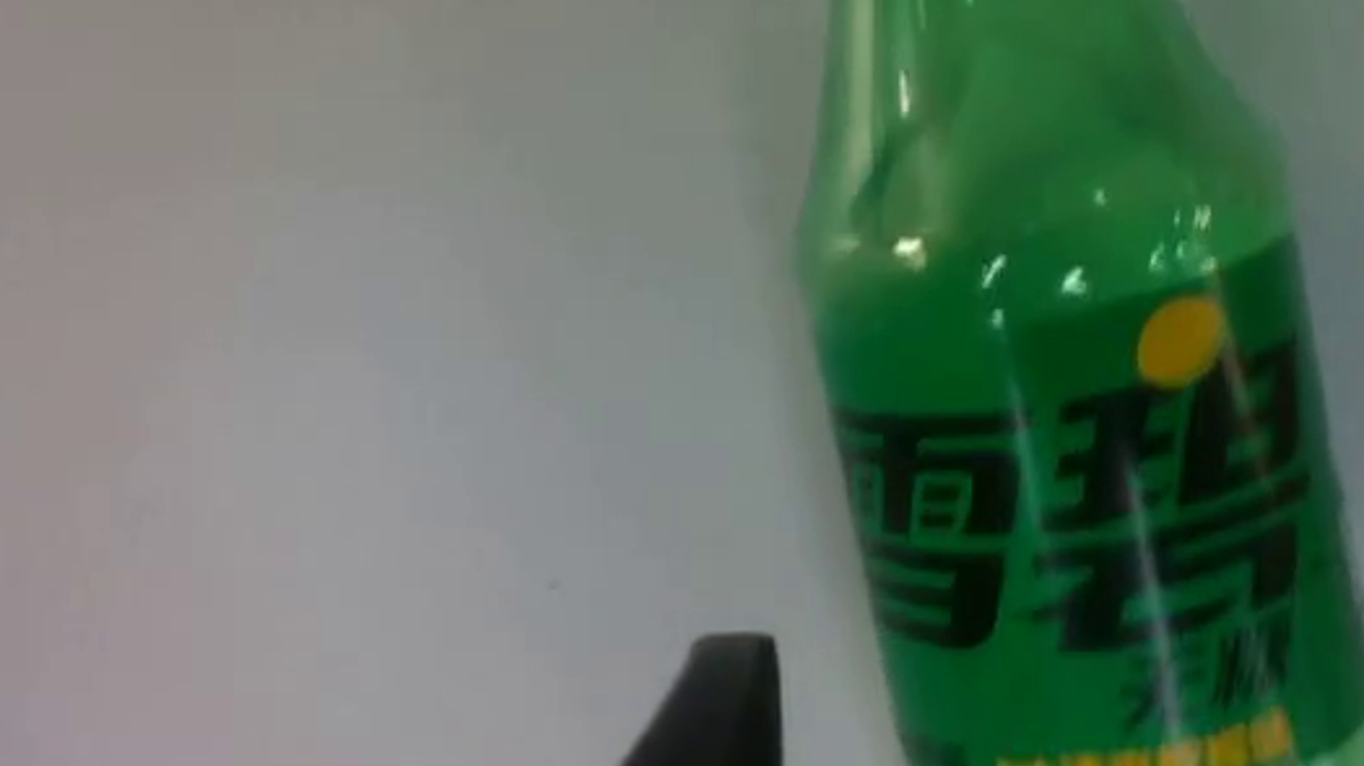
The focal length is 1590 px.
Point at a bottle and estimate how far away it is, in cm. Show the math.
Location: (1050, 271)
Edge pixels: (813, 331), (1293, 241)
Span in the image = sqrt((1293 - 813)^2 + (331 - 241)^2) = 488 px
Physical span ≈ 5.9 cm
Depth = focal length * physical span / span in the image = 1590 * 5.9 / 488 = 19.2 cm
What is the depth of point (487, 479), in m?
0.238
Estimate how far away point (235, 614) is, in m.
0.240
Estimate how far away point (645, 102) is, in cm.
22.9
